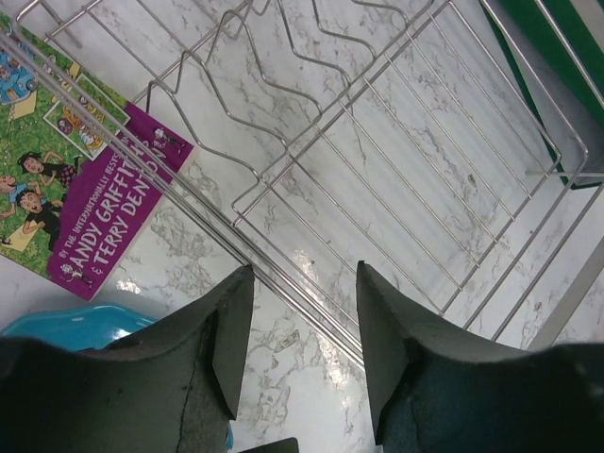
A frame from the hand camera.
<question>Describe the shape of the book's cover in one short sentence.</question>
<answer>The book's cover is rectangular.</answer>
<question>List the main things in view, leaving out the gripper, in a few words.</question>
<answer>wire rack, book, blue object, green object, speckled surface</answer>
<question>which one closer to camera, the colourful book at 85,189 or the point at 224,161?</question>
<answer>colourful book at 85,189</answer>
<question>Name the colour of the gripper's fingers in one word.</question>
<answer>Black</answer>
